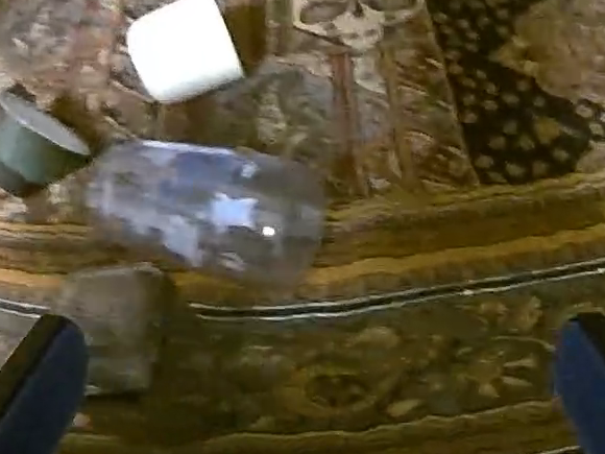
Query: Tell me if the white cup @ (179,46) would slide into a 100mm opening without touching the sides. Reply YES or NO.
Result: YES
